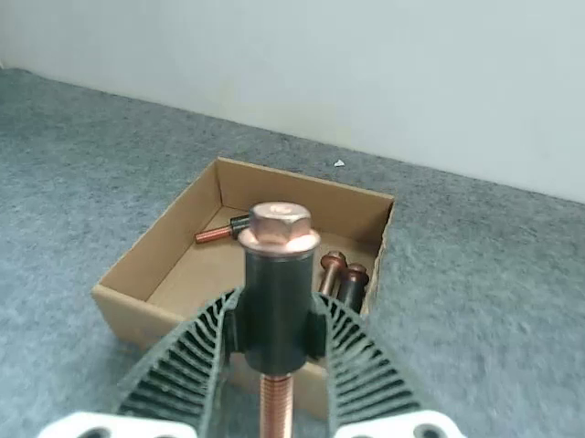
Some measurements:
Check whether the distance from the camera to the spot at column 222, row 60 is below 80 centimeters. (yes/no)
yes

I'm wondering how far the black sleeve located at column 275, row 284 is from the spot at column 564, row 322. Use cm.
about 26.8 centimeters

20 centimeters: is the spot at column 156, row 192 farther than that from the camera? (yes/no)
yes

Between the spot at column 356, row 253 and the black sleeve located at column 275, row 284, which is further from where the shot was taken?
the spot at column 356, row 253

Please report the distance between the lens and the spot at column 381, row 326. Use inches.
about 11.1 inches

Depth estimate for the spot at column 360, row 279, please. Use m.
about 0.291 meters

